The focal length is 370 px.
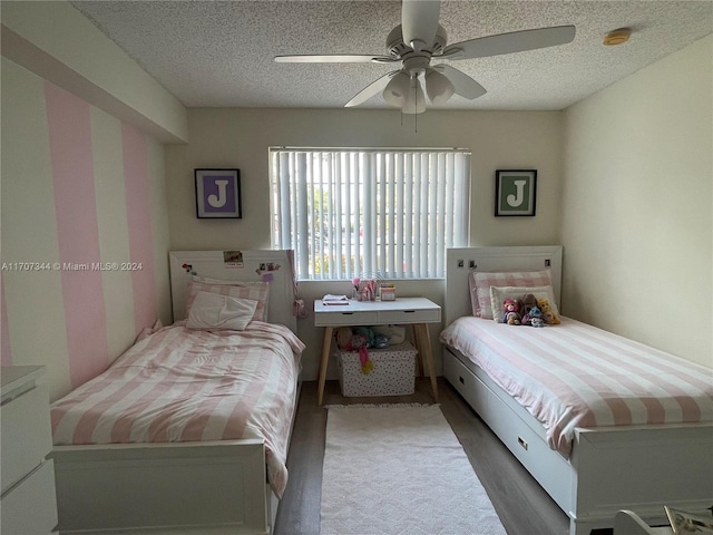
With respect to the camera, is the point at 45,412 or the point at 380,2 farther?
the point at 380,2

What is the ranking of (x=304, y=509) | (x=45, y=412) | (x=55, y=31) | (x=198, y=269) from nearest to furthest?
(x=45, y=412), (x=55, y=31), (x=304, y=509), (x=198, y=269)

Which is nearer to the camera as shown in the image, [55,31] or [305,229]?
[55,31]

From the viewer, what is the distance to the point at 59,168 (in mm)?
1819

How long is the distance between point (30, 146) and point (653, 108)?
3391mm

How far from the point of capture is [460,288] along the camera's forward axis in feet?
10.8

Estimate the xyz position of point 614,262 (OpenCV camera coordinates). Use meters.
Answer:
(1.89, -0.04, 2.74)

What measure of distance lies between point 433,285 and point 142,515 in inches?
101

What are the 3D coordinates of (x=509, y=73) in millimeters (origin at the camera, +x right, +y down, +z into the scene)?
(997, -1265, 2432)

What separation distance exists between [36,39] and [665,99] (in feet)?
10.4

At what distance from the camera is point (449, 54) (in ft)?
5.09

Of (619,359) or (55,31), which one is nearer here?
(55,31)

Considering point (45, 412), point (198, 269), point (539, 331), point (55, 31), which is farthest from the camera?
point (198, 269)

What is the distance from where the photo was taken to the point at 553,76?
2506 mm

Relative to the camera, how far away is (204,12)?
1.70 m

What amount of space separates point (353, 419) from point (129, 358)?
1.49 m

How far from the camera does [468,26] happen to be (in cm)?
184

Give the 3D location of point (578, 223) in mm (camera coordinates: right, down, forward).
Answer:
(1859, -368, 3127)

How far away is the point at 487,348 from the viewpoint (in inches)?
97.3

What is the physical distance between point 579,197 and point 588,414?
2132mm

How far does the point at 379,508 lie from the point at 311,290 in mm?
1840

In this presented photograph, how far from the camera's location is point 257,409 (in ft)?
5.27

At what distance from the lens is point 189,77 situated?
2.43m
